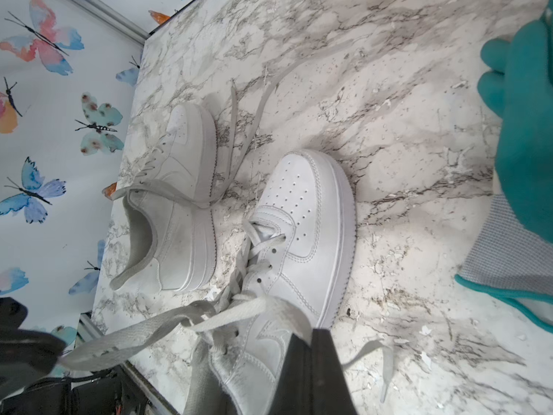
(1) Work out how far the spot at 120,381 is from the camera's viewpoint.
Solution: ~19.1 in
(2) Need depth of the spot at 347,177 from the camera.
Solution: ~9.9 in
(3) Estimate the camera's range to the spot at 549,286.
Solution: ~5.4 in
